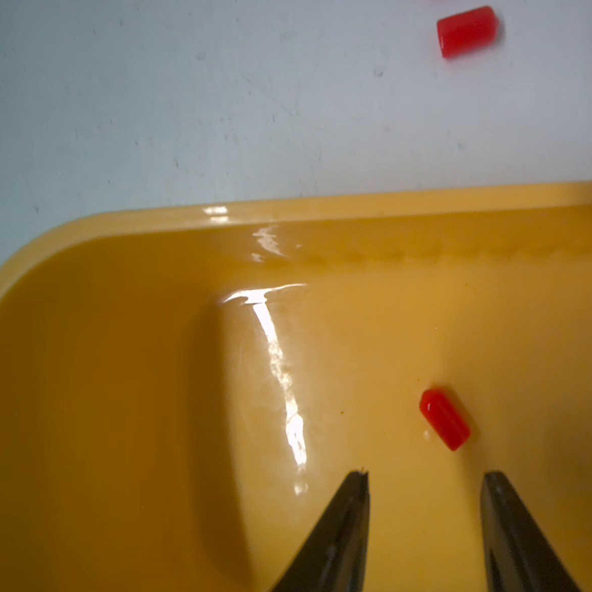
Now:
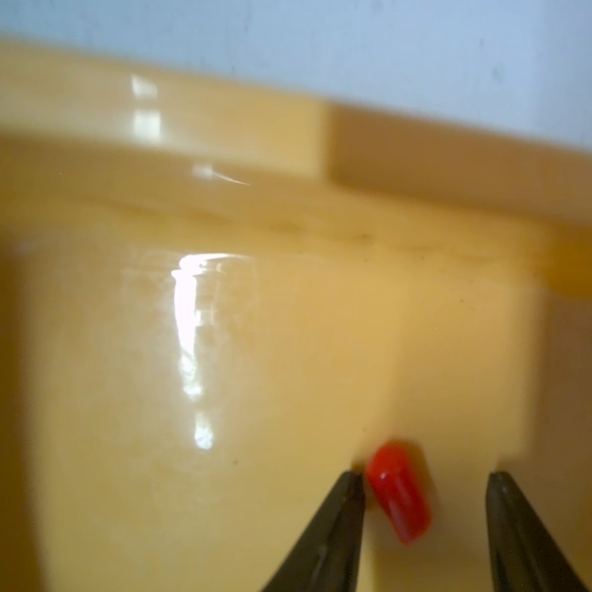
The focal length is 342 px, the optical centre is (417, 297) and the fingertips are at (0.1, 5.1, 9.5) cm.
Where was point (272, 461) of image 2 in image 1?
[363, 409]
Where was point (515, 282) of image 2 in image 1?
[497, 264]
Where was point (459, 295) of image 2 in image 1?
[463, 281]
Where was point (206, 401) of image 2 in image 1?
[320, 375]
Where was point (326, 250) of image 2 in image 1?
[378, 269]
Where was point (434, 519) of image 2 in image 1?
[472, 433]
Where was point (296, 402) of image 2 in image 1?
[373, 368]
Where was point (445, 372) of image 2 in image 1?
[461, 333]
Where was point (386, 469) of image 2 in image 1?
[433, 402]
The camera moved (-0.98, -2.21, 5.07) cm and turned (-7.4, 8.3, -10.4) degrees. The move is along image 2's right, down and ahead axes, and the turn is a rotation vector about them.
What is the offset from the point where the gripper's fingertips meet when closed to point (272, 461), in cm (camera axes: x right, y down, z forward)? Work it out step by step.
Same point in image 1: (363, 409)
Lens distortion: small
With the camera's turn undone = (363, 409) rotated by (7.4, -8.3, 10.4) degrees = (298, 349)
Parallax in y = 349 − 461 = -112 px
Pixels from centre = 349 − 297 = 52 px
Depth = (focal length × move down − pixels from centre × move ahead) ÷ parallax = (342 × (-2.21) − 52 × 5.07) ÷ (-112) = (-755.82 − 263.64) ÷ (-112) = -1019.46 ÷ (-112) = 9.1 cm
Right of the camera ≈ -3.9 cm
Down from the camera ≈ 4.1 cm
From the fingertips = (right, down, depth) − fingertips = (-3.9, 4.1, 9.1) − (0.1, 5.1, 9.5) = (-4.0, -1.0, -0.4) cm
Between the fingers? maybe
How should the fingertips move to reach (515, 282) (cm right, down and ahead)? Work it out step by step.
Same point in image 1: (497, 264)
Lens distortion: small
With the camera's turn undone = (497, 264) rotated by (7.4, -8.3, 10.4) degrees = (456, 231)
Parallax in x = 456 − 515 = -59 px
Pixels from centre = 456 − 417 = 39 px
Depth = (focal length × move right − pixels from centre × move ahead) ÷ parallax = (342 × (-0.98) − 39 × 5.07) ÷ (-59) = (-335.16 − 197.73) ÷ (-59) = -532.89 ÷ (-59) = 9.0 cm
Right of the camera = (x − centre x) × depth ÷ focal length = (515 − 417) × 9.0 ÷ 342 = 2.6 cm
Down from the camera = (y − centre y) × depth ÷ focal length = (282 − 297) × 9.0 ÷ 342 = -0.4 cm
From the fingertips = (right, down, depth) − fingertips = (2.6, -0.4, 9.0) − (0.1, 5.1, 9.5) = (2.5, -5.5, -0.5) cm
Between the fingers? no
